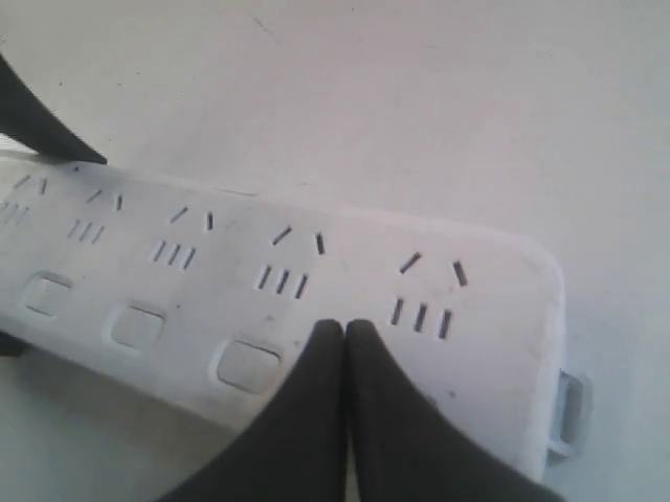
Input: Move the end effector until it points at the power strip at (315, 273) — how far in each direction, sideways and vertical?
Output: Left 0.4 cm and up 1.4 cm
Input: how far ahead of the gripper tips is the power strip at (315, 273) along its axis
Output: 2.0 cm
